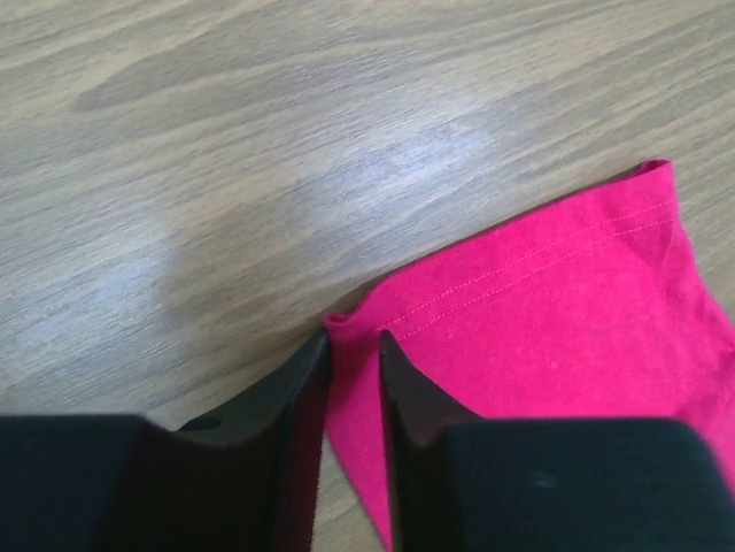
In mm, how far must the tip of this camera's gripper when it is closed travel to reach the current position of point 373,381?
21

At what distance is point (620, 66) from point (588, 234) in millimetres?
66

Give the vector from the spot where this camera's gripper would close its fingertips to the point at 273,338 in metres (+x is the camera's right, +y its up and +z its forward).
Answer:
(-0.025, 0.000, -0.001)

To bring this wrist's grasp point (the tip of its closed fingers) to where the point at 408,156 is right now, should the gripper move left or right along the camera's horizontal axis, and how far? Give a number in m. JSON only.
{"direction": "right", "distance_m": 0.019}

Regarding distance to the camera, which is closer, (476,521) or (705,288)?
(476,521)

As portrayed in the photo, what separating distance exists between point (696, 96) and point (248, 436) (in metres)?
0.22

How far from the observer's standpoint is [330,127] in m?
0.14

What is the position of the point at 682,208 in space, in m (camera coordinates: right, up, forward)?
(0.137, 0.032, 0.195)

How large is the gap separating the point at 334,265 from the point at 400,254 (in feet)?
0.08

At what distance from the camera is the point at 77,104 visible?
122mm

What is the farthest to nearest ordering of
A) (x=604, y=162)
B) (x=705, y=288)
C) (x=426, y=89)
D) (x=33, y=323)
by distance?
(x=705, y=288) > (x=604, y=162) > (x=426, y=89) > (x=33, y=323)

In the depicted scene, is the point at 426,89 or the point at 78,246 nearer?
the point at 78,246

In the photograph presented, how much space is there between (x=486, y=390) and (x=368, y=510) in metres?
0.06

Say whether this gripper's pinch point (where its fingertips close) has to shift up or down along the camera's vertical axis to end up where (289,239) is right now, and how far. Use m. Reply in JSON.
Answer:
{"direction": "up", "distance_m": 0.032}

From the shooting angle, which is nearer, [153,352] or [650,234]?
[153,352]

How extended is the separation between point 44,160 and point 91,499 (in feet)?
0.41

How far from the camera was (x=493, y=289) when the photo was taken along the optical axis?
0.556 feet

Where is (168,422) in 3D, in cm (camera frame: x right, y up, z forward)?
(-6.4, -4.5, 14.1)

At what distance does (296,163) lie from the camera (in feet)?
0.47

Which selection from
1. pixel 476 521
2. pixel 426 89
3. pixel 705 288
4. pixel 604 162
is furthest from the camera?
pixel 705 288

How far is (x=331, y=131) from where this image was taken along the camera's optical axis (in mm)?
144

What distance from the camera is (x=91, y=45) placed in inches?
4.76

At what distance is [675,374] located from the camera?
8.01 inches

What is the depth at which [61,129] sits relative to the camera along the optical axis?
12.2 cm

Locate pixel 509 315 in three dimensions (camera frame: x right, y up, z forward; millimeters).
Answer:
(54, -13, 173)

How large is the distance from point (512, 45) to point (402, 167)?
6.1 centimetres

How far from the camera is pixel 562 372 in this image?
18.5cm
